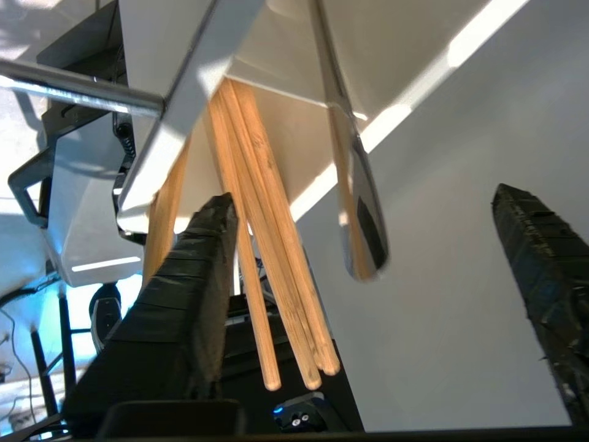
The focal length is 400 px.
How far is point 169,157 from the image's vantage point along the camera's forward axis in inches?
5.61

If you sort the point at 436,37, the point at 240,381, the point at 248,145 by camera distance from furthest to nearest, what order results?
1. the point at 240,381
2. the point at 248,145
3. the point at 436,37

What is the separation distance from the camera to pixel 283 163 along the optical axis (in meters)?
0.19

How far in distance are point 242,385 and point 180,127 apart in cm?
43.9

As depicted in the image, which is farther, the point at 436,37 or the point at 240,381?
the point at 240,381

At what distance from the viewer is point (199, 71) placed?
0.388 feet

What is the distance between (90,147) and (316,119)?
523mm

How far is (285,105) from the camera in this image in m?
0.18

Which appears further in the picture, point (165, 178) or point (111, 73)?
point (111, 73)

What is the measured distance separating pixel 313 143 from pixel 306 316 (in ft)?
0.26

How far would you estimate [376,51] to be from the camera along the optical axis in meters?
0.14

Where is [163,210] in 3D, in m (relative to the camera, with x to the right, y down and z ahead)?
(-0.048, -0.004, 0.154)

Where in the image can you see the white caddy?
[283,56]

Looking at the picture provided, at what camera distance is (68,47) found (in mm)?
730

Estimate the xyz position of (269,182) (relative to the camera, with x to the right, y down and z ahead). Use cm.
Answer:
(-1.1, -1.7, 18.0)

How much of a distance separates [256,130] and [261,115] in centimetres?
1.1

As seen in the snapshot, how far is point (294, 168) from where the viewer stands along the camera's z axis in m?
0.19

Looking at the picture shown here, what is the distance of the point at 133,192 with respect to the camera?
15.1 centimetres
